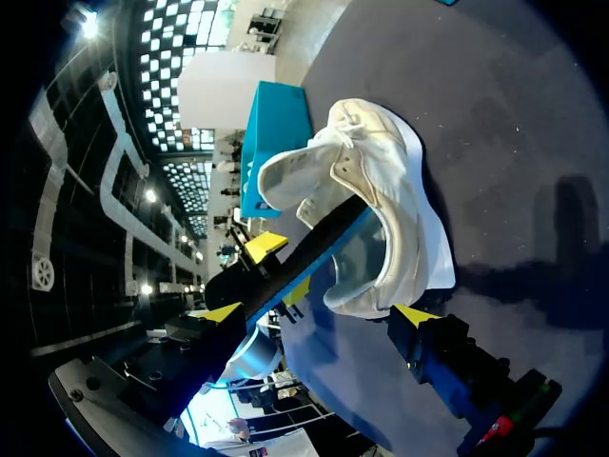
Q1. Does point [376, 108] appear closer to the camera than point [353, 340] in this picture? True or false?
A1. true

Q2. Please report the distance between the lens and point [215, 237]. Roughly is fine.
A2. 268 in

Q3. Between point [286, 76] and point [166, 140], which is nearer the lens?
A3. point [286, 76]

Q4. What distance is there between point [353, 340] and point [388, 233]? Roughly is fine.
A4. 10 in

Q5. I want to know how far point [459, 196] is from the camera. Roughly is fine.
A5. 6 in

